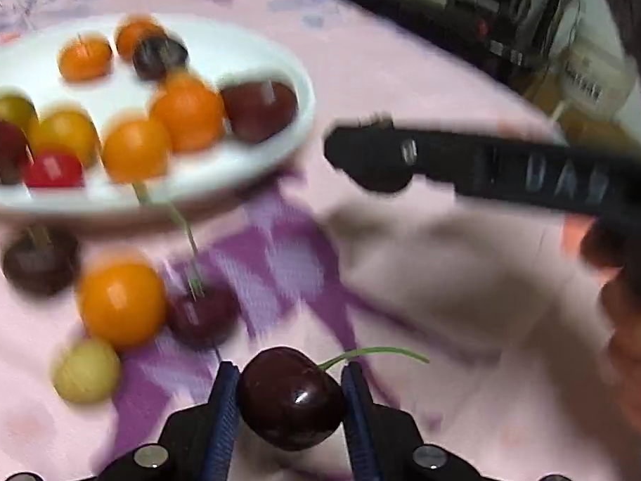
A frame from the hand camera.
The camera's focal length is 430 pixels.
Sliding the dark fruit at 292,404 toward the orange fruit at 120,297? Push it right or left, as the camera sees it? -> Left.
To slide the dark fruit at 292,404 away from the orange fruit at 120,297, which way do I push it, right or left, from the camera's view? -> Right.
